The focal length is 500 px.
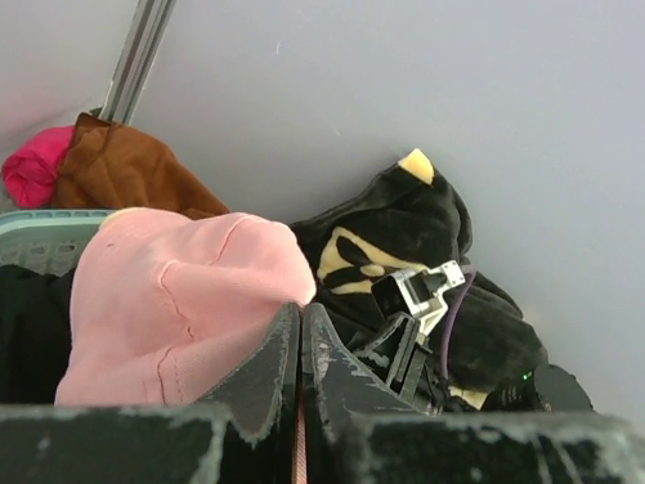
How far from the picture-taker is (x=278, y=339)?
110mm

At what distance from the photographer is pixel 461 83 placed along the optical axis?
0.547 metres

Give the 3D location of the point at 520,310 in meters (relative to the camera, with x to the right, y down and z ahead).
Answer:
(0.255, 0.089, 0.650)

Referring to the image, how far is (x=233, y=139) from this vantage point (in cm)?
70.2

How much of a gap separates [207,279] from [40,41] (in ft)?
1.598

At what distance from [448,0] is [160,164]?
1.251 feet

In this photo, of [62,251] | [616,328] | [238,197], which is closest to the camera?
[62,251]

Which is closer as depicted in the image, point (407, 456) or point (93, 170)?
point (407, 456)

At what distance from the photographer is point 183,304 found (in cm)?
18.0

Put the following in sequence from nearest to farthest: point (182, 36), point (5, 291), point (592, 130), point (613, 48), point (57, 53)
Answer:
point (5, 291) → point (613, 48) → point (592, 130) → point (57, 53) → point (182, 36)

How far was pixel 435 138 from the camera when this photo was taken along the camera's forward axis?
58.6cm

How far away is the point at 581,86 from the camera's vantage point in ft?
1.650

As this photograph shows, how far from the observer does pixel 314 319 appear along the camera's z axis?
12.5 cm

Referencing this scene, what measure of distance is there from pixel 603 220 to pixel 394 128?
0.253 m

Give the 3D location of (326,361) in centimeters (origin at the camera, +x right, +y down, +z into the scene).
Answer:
(0.1, 2.3, 9.8)

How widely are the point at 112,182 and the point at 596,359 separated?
63.4 centimetres

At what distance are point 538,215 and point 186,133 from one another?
0.490 m

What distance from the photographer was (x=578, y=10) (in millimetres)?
475

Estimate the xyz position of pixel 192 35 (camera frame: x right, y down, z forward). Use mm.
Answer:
(-169, -269, 649)

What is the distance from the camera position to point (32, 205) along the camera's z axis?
1.909 ft

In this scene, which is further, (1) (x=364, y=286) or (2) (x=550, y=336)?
(2) (x=550, y=336)

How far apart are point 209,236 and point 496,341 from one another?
42.8cm

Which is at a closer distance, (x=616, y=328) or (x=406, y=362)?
(x=406, y=362)
